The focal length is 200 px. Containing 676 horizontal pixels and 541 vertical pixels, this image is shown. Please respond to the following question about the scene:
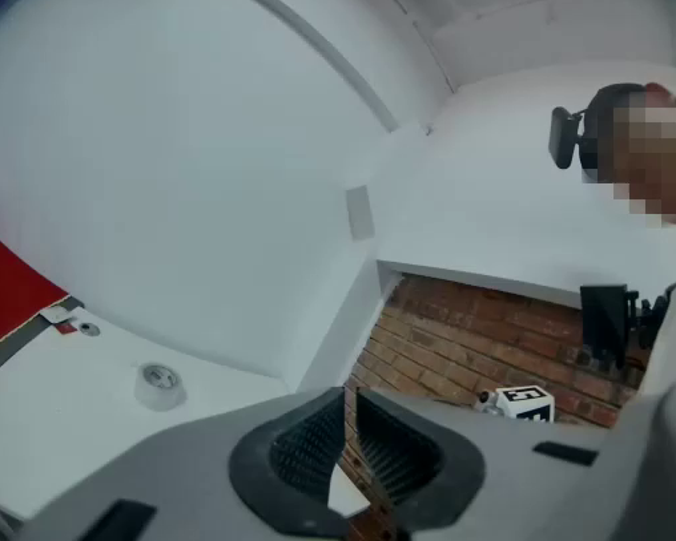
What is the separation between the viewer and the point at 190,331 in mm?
652

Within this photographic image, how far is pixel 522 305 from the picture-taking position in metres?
0.50

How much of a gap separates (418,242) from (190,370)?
3.151 feet

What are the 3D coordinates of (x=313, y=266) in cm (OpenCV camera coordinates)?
(-11.3, -1.9, 91.7)

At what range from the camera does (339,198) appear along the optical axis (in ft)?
3.12

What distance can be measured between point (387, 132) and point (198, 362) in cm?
147.8

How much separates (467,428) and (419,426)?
0.70 inches

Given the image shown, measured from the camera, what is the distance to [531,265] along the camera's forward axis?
42.3cm

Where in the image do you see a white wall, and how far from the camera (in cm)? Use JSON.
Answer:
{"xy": [189, 146], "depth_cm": 59.0}

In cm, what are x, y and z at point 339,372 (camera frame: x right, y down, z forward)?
(0.5, 47.0, 85.0)

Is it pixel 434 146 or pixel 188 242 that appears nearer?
pixel 188 242

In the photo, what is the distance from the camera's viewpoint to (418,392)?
0.59 meters

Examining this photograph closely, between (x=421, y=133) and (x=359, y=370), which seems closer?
(x=359, y=370)

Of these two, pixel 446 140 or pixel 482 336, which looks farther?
pixel 446 140

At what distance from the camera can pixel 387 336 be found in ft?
2.70

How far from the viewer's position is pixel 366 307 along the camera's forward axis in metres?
0.90

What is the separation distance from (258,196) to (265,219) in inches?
3.89

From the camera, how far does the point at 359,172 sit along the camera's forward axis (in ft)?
3.10
